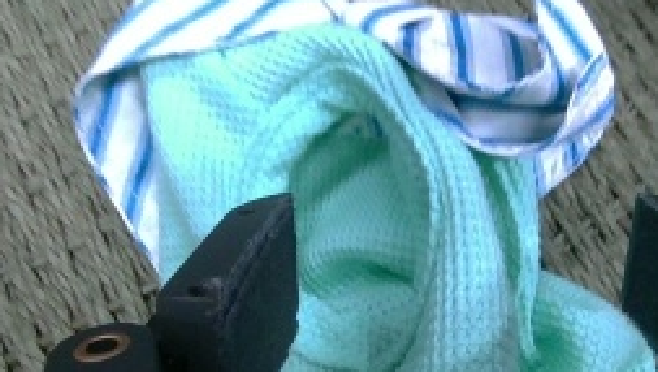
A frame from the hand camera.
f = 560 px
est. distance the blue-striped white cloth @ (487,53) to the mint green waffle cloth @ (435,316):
6 cm.
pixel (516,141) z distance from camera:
12 cm.
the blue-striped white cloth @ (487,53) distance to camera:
13 cm.
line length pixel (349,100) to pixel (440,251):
4 cm.
